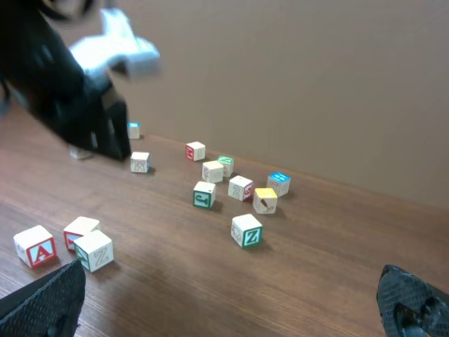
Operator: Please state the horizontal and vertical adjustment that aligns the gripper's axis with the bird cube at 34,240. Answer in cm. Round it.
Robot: Left 22 centimetres, down 14 centimetres.
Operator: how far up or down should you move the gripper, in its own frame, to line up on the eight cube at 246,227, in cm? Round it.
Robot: Down 16 centimetres.
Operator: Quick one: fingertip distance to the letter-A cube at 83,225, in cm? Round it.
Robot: 32 centimetres.
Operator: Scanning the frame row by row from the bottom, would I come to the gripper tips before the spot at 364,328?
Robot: No.
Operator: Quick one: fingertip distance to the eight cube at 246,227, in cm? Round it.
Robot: 30 centimetres.
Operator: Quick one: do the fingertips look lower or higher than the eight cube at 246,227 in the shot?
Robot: Lower.
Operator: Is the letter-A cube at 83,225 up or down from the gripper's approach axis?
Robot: Down.
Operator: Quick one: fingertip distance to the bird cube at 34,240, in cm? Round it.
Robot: 32 centimetres.
